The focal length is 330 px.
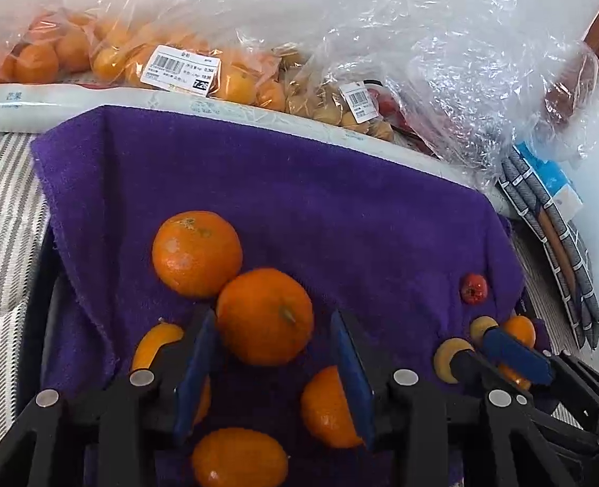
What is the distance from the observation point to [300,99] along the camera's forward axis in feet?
0.834

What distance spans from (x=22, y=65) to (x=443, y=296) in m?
0.355

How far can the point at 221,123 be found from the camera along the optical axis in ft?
0.587

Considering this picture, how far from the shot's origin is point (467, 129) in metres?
0.281

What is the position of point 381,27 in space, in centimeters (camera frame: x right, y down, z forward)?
(8.3, -20.3, 25.6)

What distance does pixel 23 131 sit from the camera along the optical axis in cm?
15.1

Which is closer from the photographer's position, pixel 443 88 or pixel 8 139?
pixel 8 139

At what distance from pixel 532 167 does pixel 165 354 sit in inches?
15.41

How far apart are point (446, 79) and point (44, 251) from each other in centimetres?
34.9

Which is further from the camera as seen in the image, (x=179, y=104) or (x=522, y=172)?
(x=522, y=172)

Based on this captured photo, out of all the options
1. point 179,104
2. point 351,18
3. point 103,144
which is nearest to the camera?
point 103,144

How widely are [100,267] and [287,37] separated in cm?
24.7

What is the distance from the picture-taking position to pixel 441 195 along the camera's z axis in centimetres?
25.6

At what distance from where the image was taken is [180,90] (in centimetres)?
21.5

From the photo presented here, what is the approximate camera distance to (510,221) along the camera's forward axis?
373mm

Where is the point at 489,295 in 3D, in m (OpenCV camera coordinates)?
(0.159, 0.044, 0.238)

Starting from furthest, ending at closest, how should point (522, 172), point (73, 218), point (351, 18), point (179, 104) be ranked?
point (522, 172) → point (351, 18) → point (179, 104) → point (73, 218)

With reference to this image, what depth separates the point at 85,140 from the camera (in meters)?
0.134

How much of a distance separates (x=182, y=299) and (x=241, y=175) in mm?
84

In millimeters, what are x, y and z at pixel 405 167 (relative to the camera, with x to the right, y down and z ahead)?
(82, -57, 237)

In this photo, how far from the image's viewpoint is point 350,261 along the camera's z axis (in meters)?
0.200

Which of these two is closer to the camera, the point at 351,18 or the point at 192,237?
the point at 192,237

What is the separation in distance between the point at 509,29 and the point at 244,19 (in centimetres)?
24.2
